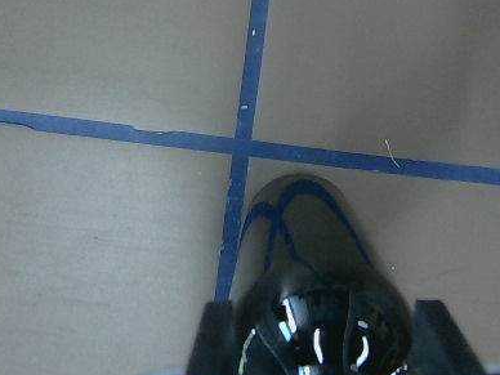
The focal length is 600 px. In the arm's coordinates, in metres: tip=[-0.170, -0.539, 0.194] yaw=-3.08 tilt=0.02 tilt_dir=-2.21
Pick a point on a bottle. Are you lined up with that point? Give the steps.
Bottle: at (322, 324)
Where the gripper would land: (313, 283)
Gap right in the picture ≈ 0.002 m
Gap up in the picture ≈ -0.009 m
Picture right, in the arm's axes = (cos(yaw), sin(yaw)) = (cos(-3.08), sin(-3.08)) = (-0.998, -0.062)
Picture up, in the arm's axes = (-sin(yaw), cos(yaw)) = (0.062, -0.998)
Move = gap right × picture right + gap up × picture up = 0.002 × (-0.998, -0.062) + (-0.009) × (0.062, -0.998) = (-0.003, 0.009) m
Goal = tip + move = (-0.170, -0.539) + (-0.003, 0.009) = (-0.173, -0.530) m
Distance to move = √((-0.003)² + 0.009²) = 0.009 m
Lined up (within 0.02 m)? 0.009 < 0.02, so yes
